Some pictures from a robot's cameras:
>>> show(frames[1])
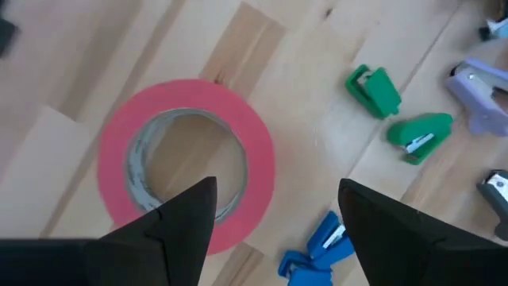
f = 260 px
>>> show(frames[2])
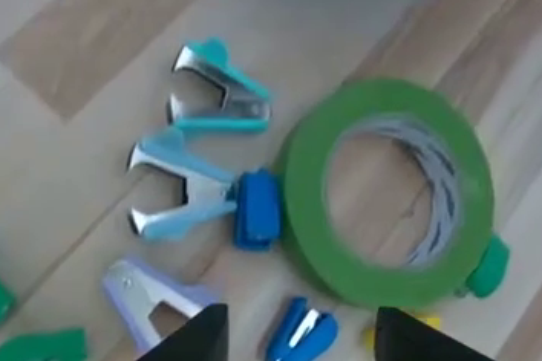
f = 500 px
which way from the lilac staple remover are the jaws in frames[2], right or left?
right

